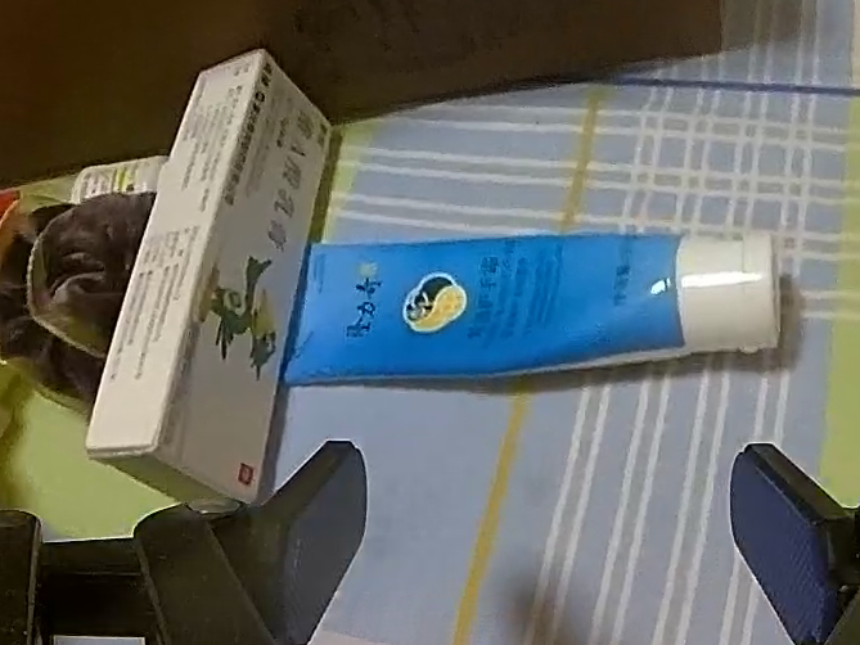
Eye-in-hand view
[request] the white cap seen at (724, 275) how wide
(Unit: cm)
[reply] Around 2.4 centimeters
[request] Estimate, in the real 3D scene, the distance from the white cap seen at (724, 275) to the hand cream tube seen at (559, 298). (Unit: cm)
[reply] Around 4.1 centimeters
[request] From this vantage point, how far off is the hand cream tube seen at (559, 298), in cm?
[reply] Around 23.5 centimeters
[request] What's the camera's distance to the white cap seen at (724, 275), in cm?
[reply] Around 22.0 centimeters
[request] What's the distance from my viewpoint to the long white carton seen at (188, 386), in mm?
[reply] Around 222 millimeters
